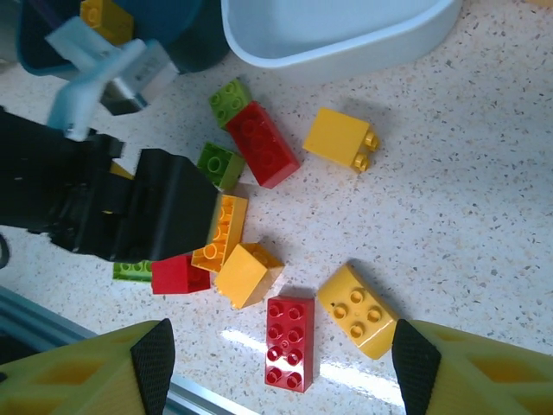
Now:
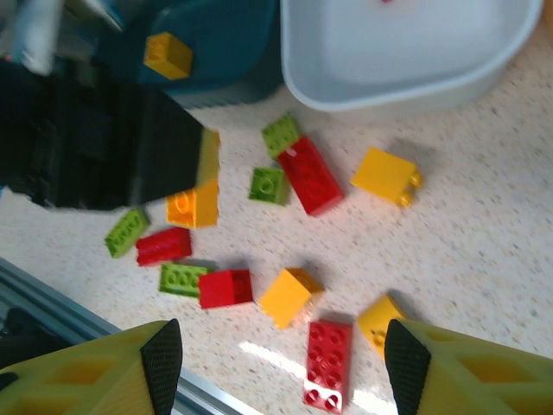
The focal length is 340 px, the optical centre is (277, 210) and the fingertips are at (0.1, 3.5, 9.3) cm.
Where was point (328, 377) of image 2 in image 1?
[289, 354]
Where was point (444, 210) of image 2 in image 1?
[402, 172]
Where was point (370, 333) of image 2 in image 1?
[330, 305]
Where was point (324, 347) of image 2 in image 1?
[284, 323]
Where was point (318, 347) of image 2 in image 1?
[278, 325]
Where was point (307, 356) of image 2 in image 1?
[267, 335]
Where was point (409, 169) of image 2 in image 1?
[363, 129]
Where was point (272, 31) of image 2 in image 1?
out of view
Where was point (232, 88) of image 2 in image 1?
[175, 54]
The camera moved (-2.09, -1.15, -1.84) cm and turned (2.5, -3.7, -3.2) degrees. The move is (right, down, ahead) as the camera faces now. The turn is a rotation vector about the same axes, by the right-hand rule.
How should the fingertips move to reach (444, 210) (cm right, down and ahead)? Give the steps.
Match in image 1: (402, 172)
Lens distortion: small
Without the rotation = (402, 172) rotated by (-2.5, 3.7, 3.2) degrees = (429, 194)
Parallax in y = 194 - 210 = -16 px
Pixels from centre = 194 - 210 = -16 px
Depth = (focal length · move down - pixels from centre · move ahead) / parallax = (340 · (-1.15) - (-16) · (-1.84)) / (-16) = (-391 - 29.44) / (-16) = -420.44 / (-16) = 26.3 cm
Right of the camera = (x - centre x) · depth / focal length = (444 - 277) · 26.3 / 340 = 12.9 cm
Down from the camera = (y - centre y) · depth / focal length = (210 - 210) · 26.3 / 340 = 0.0 cm
Offset = (right, down, depth) - fingertips = (12.9, 0.0, 26.3) - (0.1, 3.5, 9.3) = (12.8, -3.5, 17.0) cm
Is that point where the fingertips would close? no
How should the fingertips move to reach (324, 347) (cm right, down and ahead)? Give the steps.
Match in image 1: (284, 323)
Lens distortion: small
Without the rotation = (284, 323) rotated by (-2.5, 3.7, 3.2) degrees = (299, 341)
Parallax in x = 299 - 324 = -25 px
Pixels from centre = 299 - 277 = 22 px
Depth = (focal length · move right - pixels from centre · move ahead) / parallax = (340 · (-2.09) - 22 · (-1.84)) / (-25) = (-710.6 - (-40.48)) / (-25) = -670.12 / (-25) = 26.8 cm
Right of the camera = (x - centre x) · depth / focal length = (324 - 277) · 26.8 / 340 = 3.7 cm
Down from the camera = (y - centre y) · depth / focal length = (347 - 210) · 26.8 / 340 = 10.8 cm
Offset = (right, down, depth) - fingertips = (3.7, 10.8, 26.8) - (0.1, 3.5, 9.3) = (3.6, 7.3, 17.5) cm
Is that point where the fingertips would close? no
